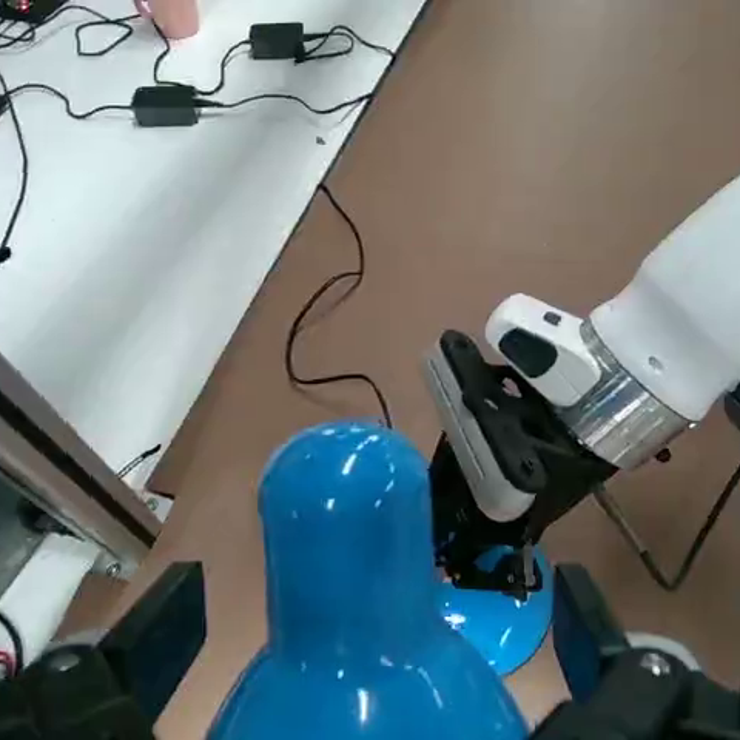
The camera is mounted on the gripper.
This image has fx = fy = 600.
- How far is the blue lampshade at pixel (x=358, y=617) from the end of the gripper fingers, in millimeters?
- About 20 mm
